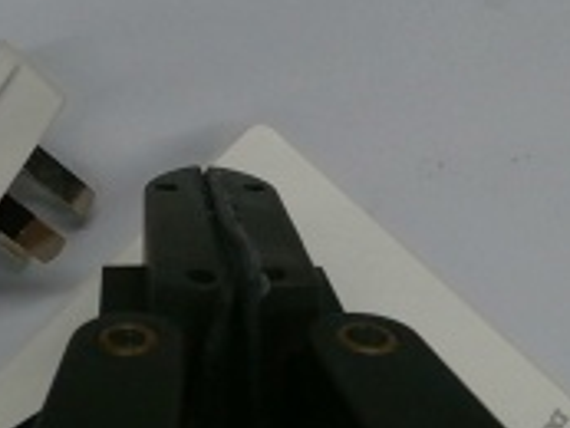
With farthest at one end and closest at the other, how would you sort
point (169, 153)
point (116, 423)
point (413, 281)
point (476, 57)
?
point (476, 57) → point (169, 153) → point (413, 281) → point (116, 423)

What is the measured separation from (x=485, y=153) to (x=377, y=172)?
0.092 feet

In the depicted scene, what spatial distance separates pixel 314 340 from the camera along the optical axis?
2.98 inches

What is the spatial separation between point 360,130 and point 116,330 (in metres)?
0.111

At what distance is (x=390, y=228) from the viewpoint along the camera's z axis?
0.553ft

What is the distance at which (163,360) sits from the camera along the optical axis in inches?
2.71

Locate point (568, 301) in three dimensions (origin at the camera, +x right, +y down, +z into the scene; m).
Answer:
(0.063, 0.020, 0.175)

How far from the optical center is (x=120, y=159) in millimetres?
156

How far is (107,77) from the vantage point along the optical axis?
6.33 inches

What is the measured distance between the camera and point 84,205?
0.145 meters

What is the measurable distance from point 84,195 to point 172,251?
6.6 centimetres

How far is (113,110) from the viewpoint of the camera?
15.9 cm

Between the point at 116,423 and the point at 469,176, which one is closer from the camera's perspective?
the point at 116,423

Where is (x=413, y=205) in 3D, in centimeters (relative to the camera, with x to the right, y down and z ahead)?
(2.8, -0.2, 17.2)

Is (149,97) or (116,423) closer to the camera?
(116,423)

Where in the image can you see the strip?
(380,307)

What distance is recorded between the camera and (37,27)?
160 millimetres
